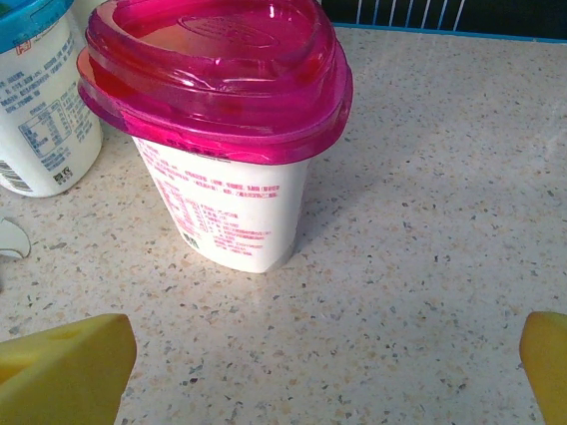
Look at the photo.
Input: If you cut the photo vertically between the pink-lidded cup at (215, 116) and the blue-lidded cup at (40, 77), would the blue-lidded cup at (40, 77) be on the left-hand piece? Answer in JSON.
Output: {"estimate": "yes"}
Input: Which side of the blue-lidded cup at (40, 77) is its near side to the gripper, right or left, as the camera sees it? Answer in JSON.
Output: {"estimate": "right"}
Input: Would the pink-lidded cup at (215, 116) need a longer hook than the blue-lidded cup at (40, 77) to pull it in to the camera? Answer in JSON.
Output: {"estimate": "no"}
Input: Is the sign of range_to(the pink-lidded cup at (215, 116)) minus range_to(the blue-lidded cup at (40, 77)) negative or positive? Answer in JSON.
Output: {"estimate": "negative"}
